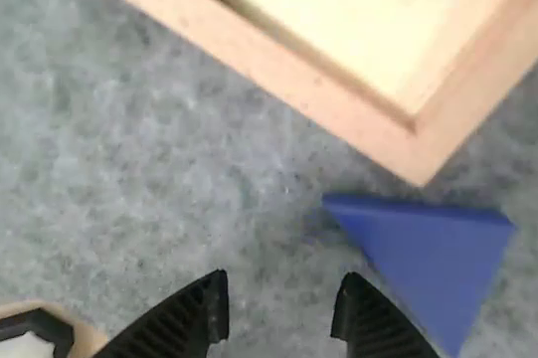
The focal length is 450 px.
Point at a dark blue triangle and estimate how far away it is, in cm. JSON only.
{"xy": [429, 256], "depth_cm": 13.2}
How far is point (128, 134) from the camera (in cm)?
12.2
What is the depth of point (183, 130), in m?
0.12
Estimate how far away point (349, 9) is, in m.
0.10
